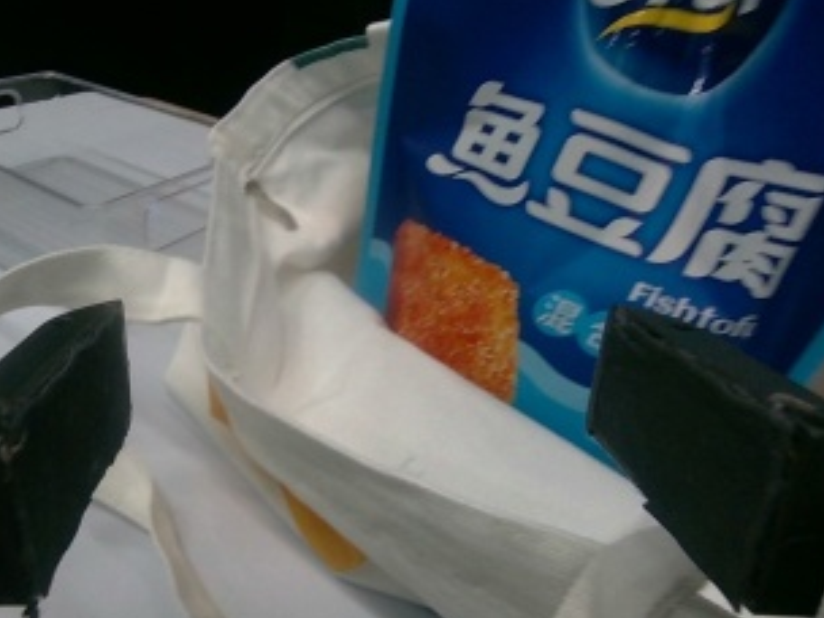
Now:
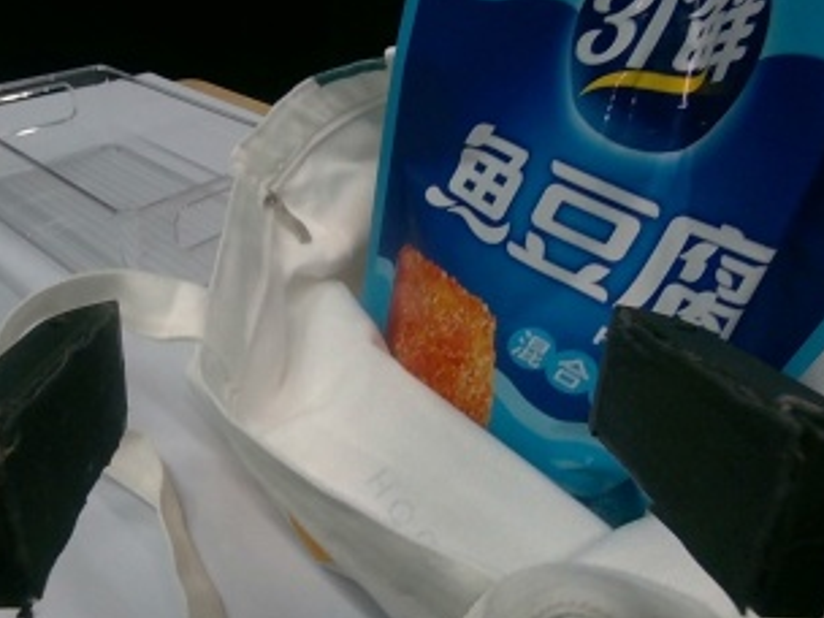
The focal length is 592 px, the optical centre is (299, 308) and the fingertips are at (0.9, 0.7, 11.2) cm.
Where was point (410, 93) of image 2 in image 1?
[408, 59]
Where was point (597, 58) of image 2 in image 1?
out of view
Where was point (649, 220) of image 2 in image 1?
[679, 166]
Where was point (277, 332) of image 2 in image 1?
[273, 320]
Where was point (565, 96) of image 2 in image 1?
[581, 41]
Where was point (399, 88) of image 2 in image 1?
[397, 54]
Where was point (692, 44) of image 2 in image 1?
out of view
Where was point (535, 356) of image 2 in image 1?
[564, 321]
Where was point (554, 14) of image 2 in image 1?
out of view
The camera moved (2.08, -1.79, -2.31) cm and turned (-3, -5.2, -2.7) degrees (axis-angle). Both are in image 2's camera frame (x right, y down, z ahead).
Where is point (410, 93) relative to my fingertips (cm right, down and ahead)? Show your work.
In image 1: (408, 59)
Lens distortion: small
Without the rotation = (408, 59) rotated by (3, 5.2, 2.7) degrees = (481, 23)
Shift in x = 481 - 410 = 71 px
Pixels from centre = 481 - 299 = 182 px
Depth = (focal length * move right - pixels from centre * move ahead) / shift = (592 * 2.08 - 182 * (-2.31)) / 71 = (1231.36 - (-420.42)) / 71 = 1651.78 / 71 = 23.3 cm
Right of the camera = (x - centre x) * depth / focal length = (410 - 299) * 23.3 / 592 = 4.4 cm
Down from the camera = (y - centre y) * depth / focal length = (93 - 308) * 23.3 / 592 = -8.5 cm
From the fingertips = (right, down, depth) - fingertips = (4.4, -8.5, 23.3) - (0.9, 0.7, 11.2) = (3.5, -9.2, 12.1) cm
Between the fingers? no
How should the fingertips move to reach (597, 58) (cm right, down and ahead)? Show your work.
In image 1: out of view, so can't triangulate
Depth ≈ 18.5 cm
Right of the camera = (x - centre x) * depth / focal length = (597 - 299) * 18.5 / 592 = 9.3 cm
Down from the camera = (y - centre y) * depth / focal length = (58 - 308) * 18.5 / 592 = -7.8 cm
From the fingertips = (right, down, depth) - fingertips = (9.3, -7.8, 18.5) - (0.9, 0.7, 11.2) = (8.4, -8.5, 7.3) cm
Between the fingers? no
